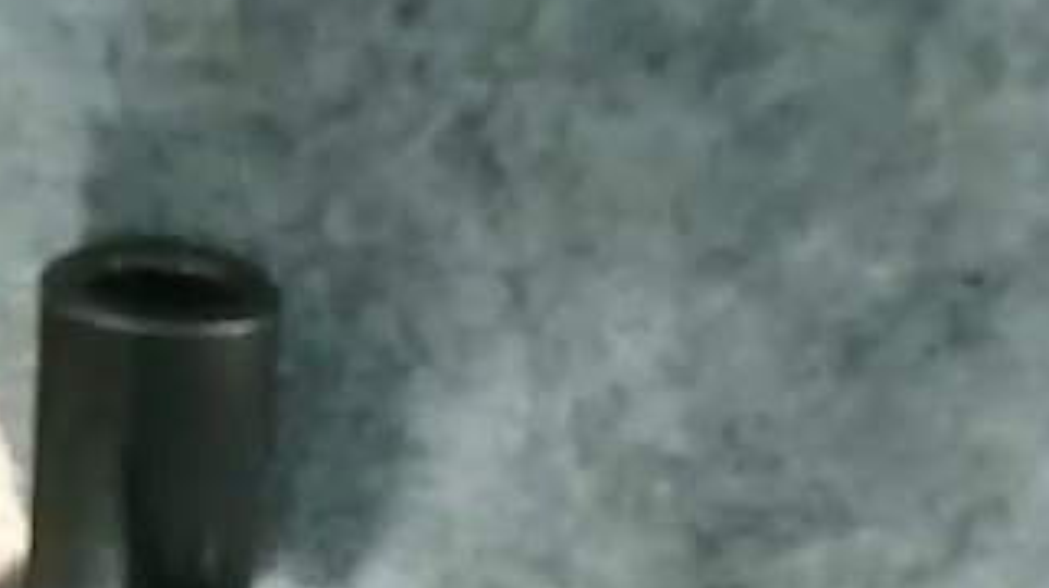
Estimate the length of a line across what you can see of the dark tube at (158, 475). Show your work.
True size ≈ 1.7 cm
Edge pixels: (36, 470), (265, 481)
Apparent size = √((265 - 36)² + (481 - 470)²) = 229 px
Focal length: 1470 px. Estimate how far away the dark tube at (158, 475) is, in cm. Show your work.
Distance = focal length · true size / apparent size = 1470 · 1.7 / 229 = 10.9 cm
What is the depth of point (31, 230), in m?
0.115
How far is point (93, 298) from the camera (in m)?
0.105
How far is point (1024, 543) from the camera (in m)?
0.122
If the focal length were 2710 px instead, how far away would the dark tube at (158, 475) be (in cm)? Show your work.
Distance = focal length · true size / apparent size = 2710 · 1.7 / 229 = 20.1 cm
